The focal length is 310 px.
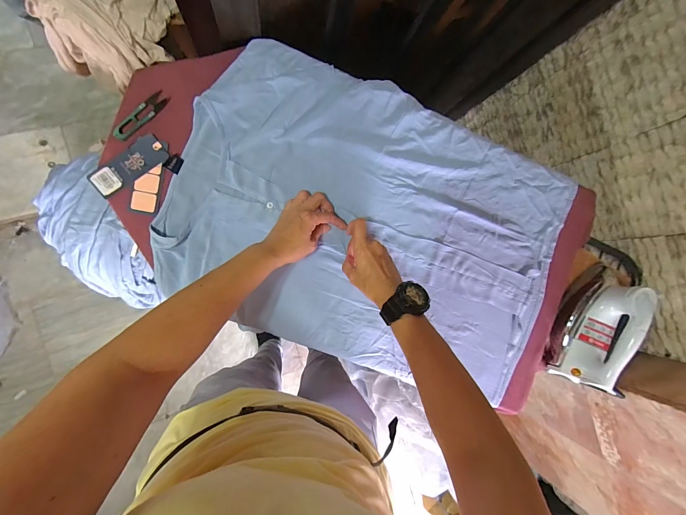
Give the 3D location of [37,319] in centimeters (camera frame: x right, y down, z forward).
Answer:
(-113.8, 23.1, 115.1)

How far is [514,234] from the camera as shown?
1.926 feet

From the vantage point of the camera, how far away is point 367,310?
549mm

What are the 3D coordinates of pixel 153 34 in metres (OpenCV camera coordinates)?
(-0.474, -0.558, 0.773)

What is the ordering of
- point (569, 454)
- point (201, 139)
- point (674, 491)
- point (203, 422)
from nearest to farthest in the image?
point (203, 422), point (201, 139), point (674, 491), point (569, 454)

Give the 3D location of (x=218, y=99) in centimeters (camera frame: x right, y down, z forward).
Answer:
(-19.8, -25.0, 49.2)

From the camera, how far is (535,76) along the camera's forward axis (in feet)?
2.501

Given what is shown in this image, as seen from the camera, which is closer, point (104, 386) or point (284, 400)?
point (104, 386)

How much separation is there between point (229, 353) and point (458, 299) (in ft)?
3.416

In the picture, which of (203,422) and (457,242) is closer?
(203,422)

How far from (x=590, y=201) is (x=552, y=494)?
1.255 metres

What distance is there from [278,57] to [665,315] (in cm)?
89.6

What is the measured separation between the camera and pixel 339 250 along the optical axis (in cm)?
53.7

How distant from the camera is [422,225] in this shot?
0.563 metres

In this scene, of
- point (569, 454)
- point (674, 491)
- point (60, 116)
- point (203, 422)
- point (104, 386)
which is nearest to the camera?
point (104, 386)

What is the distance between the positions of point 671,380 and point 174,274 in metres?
0.927

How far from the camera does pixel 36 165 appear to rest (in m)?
1.144

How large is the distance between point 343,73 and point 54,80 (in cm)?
125.2

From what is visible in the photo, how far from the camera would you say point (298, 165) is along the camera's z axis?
523mm

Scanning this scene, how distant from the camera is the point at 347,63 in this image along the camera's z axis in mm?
582

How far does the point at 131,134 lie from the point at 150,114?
4.3cm

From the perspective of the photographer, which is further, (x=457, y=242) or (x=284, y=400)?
(x=457, y=242)

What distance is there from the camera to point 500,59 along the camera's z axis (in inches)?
31.17
